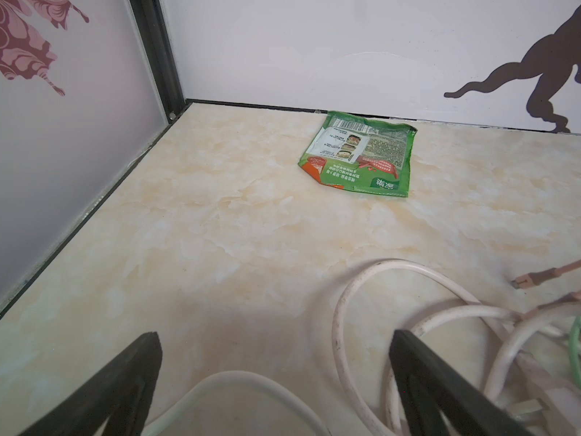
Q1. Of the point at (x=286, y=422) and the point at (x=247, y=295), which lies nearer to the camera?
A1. The nearer one is the point at (x=286, y=422).

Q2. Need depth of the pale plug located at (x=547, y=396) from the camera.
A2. The camera is 14.2 centimeters from the pale plug located at (x=547, y=396).

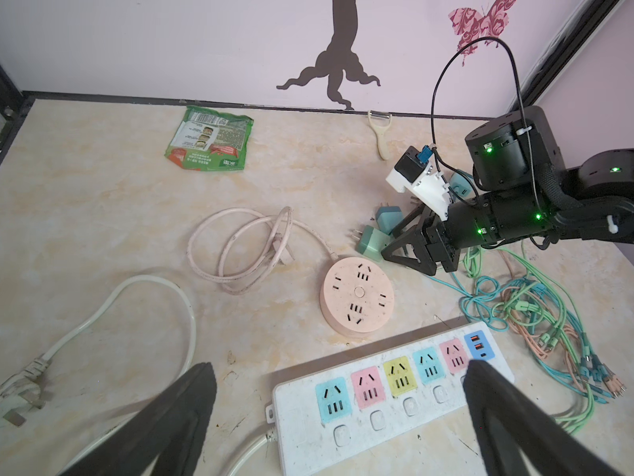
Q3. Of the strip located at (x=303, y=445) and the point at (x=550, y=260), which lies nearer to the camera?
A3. The nearer one is the strip located at (x=303, y=445).

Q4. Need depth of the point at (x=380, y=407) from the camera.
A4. The camera is 29.5 centimeters from the point at (x=380, y=407).

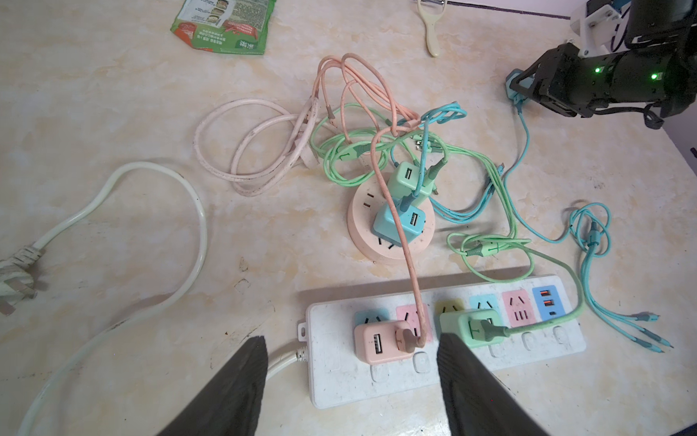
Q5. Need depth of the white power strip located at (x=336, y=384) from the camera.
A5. The camera is 23.4 centimeters from the white power strip located at (x=336, y=384).

